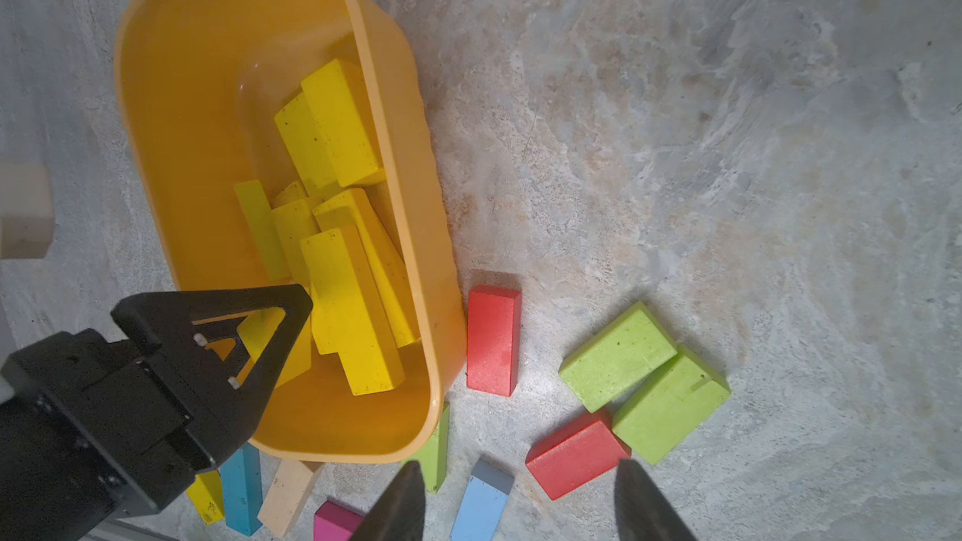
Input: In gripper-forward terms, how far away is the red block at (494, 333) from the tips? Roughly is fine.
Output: 12 cm
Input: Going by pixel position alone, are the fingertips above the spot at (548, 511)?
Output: yes
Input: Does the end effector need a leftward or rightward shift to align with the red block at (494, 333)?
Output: left
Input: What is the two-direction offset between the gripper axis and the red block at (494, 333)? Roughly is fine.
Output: 2 cm to the left / 6 cm down
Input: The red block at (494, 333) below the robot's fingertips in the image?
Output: no
